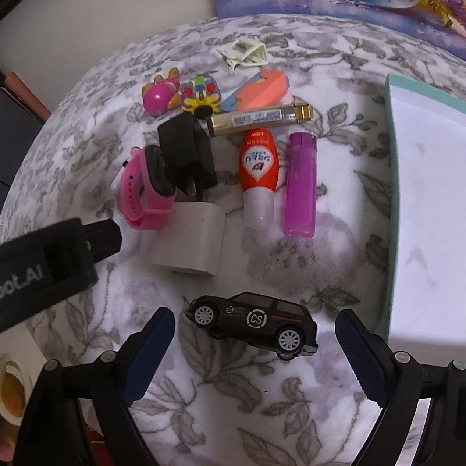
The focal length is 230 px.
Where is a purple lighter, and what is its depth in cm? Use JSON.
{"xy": [301, 194], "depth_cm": 14.0}
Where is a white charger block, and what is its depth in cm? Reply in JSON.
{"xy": [186, 245], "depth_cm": 12.9}
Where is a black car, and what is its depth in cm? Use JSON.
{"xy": [282, 327], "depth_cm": 10.2}
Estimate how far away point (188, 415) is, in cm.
12.3
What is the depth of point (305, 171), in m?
0.144
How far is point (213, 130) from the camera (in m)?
0.137
